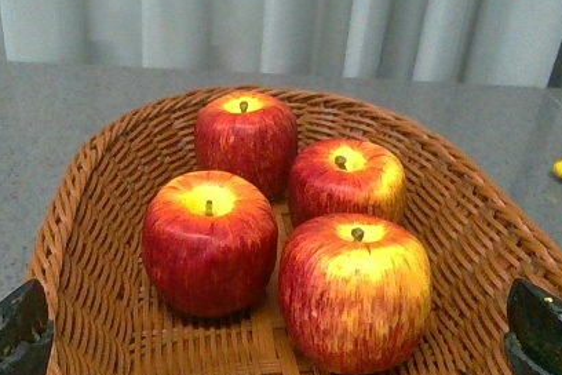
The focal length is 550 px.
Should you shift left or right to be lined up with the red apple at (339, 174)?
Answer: From what I can see, right.
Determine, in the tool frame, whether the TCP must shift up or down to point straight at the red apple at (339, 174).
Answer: It's down in the gripper's frame.
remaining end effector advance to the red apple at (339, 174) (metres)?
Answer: The red apple at (339, 174): 0.186 m.
